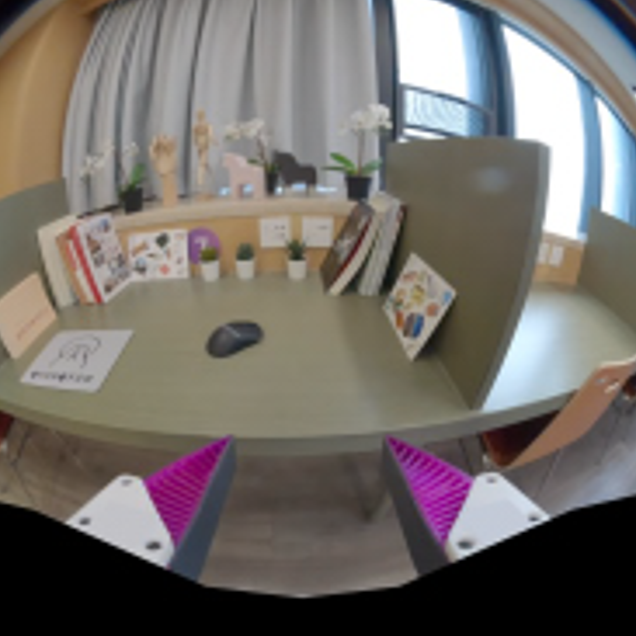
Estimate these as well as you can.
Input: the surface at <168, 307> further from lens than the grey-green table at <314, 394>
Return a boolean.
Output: true
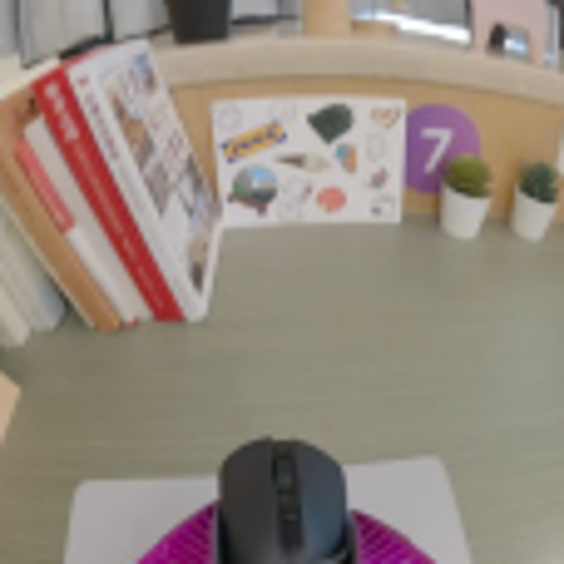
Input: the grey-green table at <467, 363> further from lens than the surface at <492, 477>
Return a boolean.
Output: true
